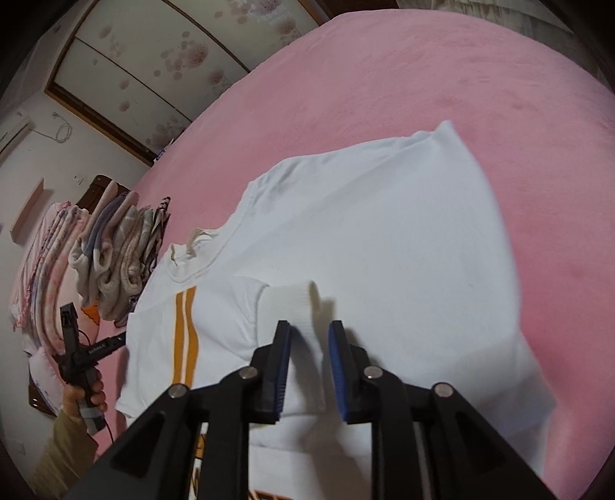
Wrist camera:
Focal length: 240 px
Relative to the camera, is pixel 444,377 nearer than pixel 334,164?
Yep.

how far away is pixel 358,356 from the camera in this shot
I need it in centimetres. Reply in plain English.
Pixel 358,356 lies at roughly 9.0 centimetres from the camera.

Find the white sweatshirt. Give the pixel, then the depth in centimetres. Not visible? Then just say 'absent'.
384,231, 13.3 centimetres

